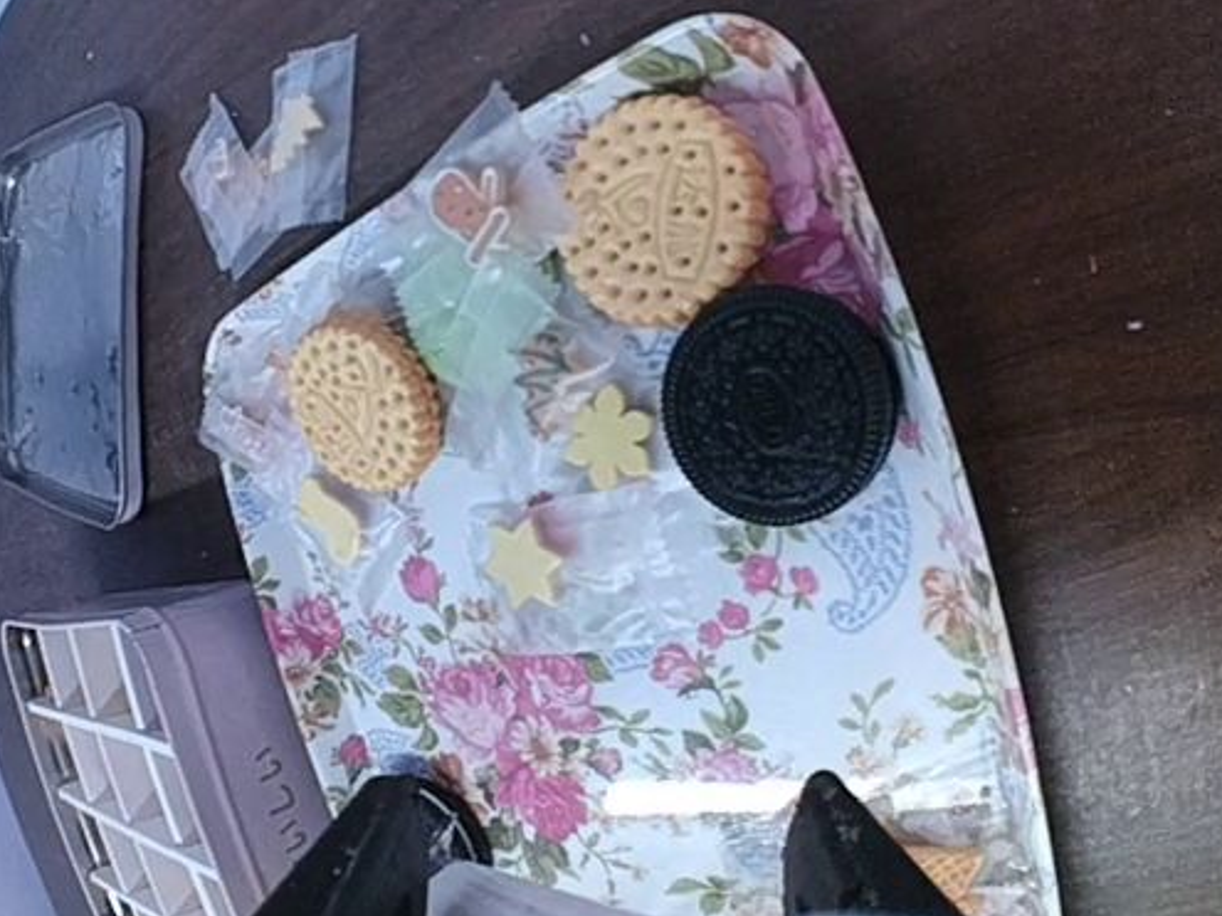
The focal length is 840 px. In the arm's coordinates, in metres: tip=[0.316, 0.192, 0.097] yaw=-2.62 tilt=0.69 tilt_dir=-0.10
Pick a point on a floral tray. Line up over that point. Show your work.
Floral tray: pixel (850, 650)
Spot straight below the gripper: (833, 618)
Gap right in the image ~ 0.003 m
Gap up in the image ~ -0.006 m
Image right, in the arm's axes = (cos(yaw), sin(yaw)) = (cos(-2.62), sin(-2.62)) = (-0.867, -0.498)
Image up, in the arm's axes = (-sin(yaw), cos(yaw)) = (0.498, -0.867)
Move = gap right * image right + gap up * image up = 0.003 * (-0.867, -0.498) + (-0.006) * (0.498, -0.867) = (-0.006, 0.004) m
New position = tip + move = (0.316, 0.192) + (-0.006, 0.004) = (0.310, 0.196) m
Length of the move = sqrt((-0.006)**2 + 0.004**2) = 0.007 m
Lined up before the move (within 0.02 m)? 0.007 < 0.02, so yes
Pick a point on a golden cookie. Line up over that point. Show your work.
Golden cookie: pixel (667, 186)
Spot straight below the gripper: (833, 618)
Gap right in the image ~ -0.031 m
Gap up in the image ~ 0.088 m
Image right, in the arm's axes = (cos(yaw), sin(yaw)) = (cos(-2.62), sin(-2.62)) = (-0.867, -0.498)
Image up, in the arm's axes = (-sin(yaw), cos(yaw)) = (0.498, -0.867)
Move = gap right * image right + gap up * image up = -0.031 * (-0.867, -0.498) + 0.088 * (0.498, -0.867) = (0.071, -0.061) m
New position = tip + move = (0.316, 0.192) + (0.071, -0.061) = (0.387, 0.131) m
Length of the move = sqrt(0.071**2 + (-0.061)**2) = 0.094 m
Lined up before the move (within 0.02 m)? 0.094 >= 0.02, so no
